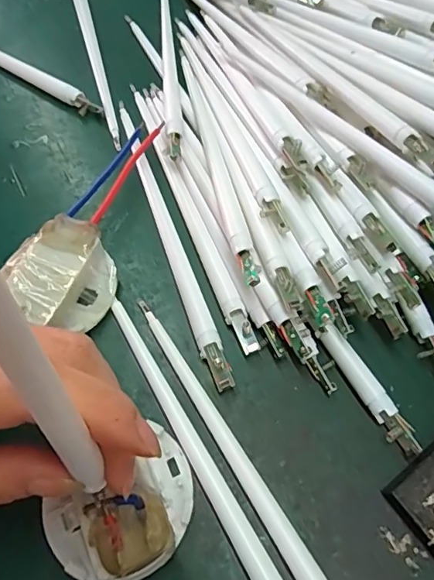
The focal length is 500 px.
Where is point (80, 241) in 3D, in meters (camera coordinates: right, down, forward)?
(-0.070, -0.027, 0.257)

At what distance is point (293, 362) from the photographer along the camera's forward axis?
0.258 m

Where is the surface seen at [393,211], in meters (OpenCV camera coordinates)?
(0.093, -0.043, 0.256)

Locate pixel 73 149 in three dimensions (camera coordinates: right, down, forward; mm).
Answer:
(-92, -93, 315)

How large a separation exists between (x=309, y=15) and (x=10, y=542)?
0.341m

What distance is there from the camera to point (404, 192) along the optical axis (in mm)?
253

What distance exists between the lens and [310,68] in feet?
0.975

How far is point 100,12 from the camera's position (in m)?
0.379

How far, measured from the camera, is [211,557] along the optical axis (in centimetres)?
21.8

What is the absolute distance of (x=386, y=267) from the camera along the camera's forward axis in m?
0.250

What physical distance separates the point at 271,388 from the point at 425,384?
0.078m

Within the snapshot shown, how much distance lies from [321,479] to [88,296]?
0.143 m

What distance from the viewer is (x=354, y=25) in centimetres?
29.7

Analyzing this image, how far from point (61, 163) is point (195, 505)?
0.694 feet

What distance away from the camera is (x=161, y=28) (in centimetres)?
35.6

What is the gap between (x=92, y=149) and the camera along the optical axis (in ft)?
1.038

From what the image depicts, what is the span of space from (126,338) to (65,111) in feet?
0.564

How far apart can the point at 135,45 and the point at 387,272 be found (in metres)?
0.250
